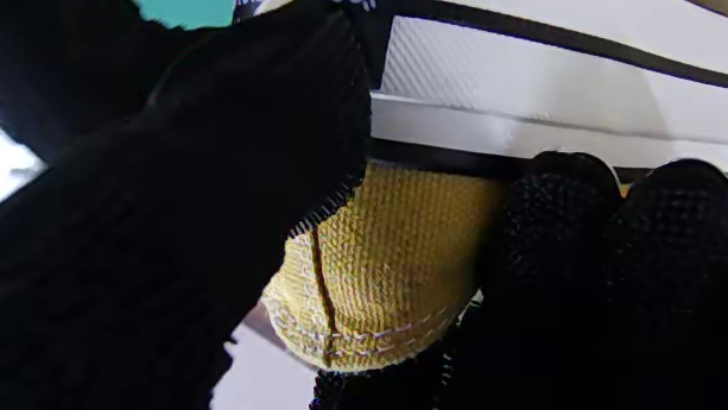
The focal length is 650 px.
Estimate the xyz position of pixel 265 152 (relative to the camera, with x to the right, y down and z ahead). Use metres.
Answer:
(-0.011, -0.006, 0.079)

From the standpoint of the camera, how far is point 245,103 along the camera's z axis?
0.080 metres

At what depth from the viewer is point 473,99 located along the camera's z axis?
0.387ft

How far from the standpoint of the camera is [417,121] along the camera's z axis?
0.116 metres

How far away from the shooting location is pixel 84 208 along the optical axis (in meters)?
0.066

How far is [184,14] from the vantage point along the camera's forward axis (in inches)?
16.98

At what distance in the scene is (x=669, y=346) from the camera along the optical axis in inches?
3.68

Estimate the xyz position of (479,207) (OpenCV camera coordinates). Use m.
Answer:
(0.022, 0.001, 0.121)

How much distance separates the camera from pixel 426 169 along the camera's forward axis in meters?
0.117

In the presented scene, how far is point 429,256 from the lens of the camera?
0.384 ft

